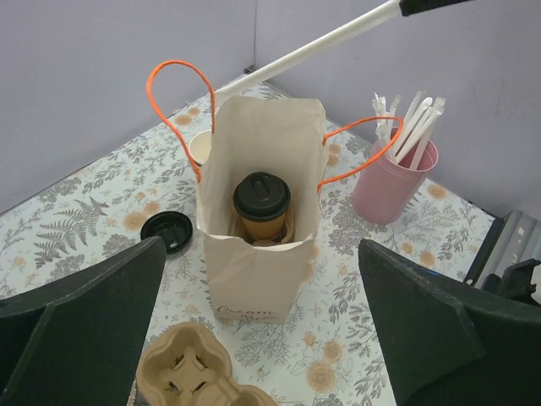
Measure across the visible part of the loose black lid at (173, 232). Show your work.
Real size ≈ 8.9 cm
Edge pixels: (147, 219), (190, 241)
Size in the image = √((190 − 147)² + (241 − 219)²) = 48 px
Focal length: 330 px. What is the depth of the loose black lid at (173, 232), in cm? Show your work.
Distance from the camera = focal length × real size ÷ size in the image = 330 × 8.9 ÷ 48 = 61.2 cm
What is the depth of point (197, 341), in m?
0.444
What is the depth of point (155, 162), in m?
0.701
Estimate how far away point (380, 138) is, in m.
0.538
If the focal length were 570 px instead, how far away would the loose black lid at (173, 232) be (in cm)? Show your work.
Distance from the camera = focal length × real size ÷ size in the image = 570 × 8.9 ÷ 48 = 105.7 cm
